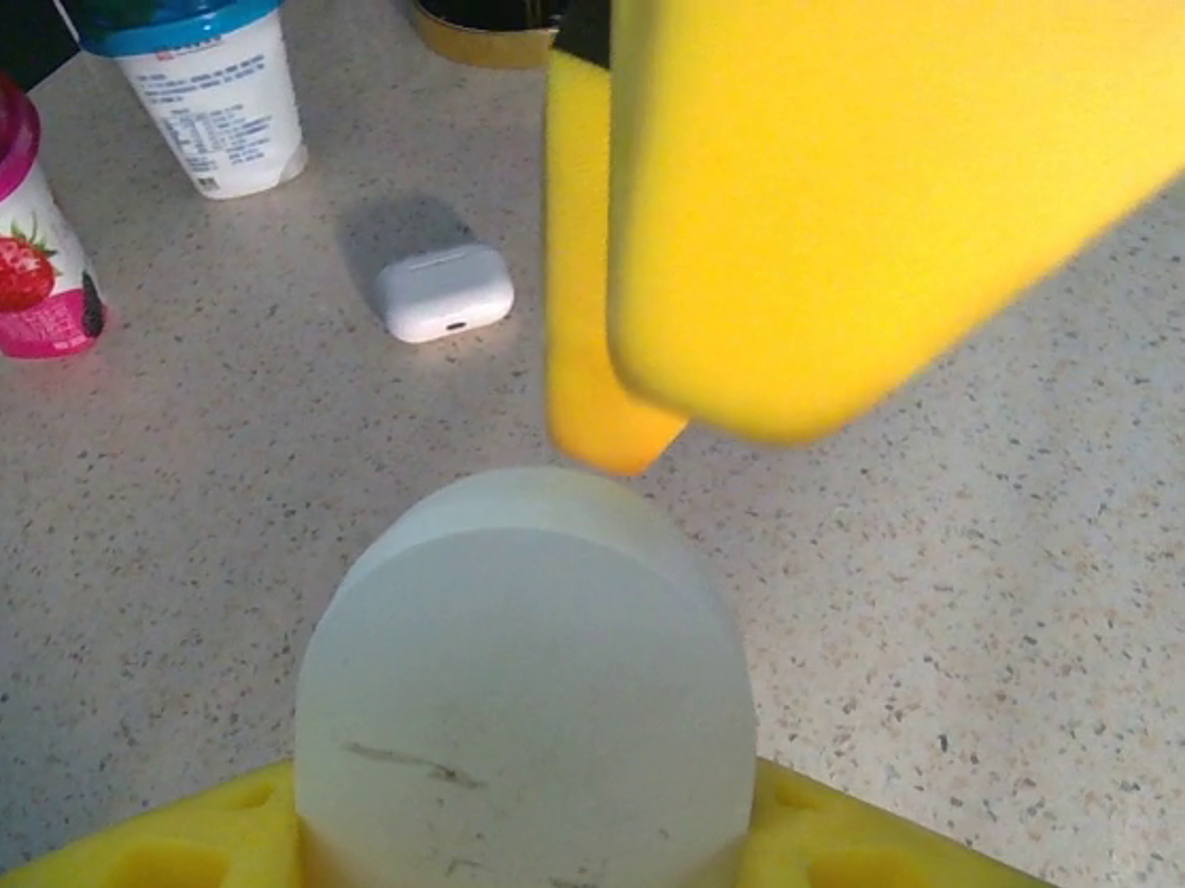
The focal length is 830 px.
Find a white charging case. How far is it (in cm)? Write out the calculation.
Position in the image: (447, 292)
Edges: (378, 309), (508, 277)
Size in the image = √((508 - 378)² + (309 - 277)²) = 134 px
Real size ≈ 5.9 cm
Depth = focal length × real size / size in the image = 830 × 5.9 / 134 = 36.5 cm
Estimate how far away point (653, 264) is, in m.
0.047
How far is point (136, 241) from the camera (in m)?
0.438
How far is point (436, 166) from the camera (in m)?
0.443
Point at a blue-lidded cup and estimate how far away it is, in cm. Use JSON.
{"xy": [204, 62], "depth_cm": 37.8}
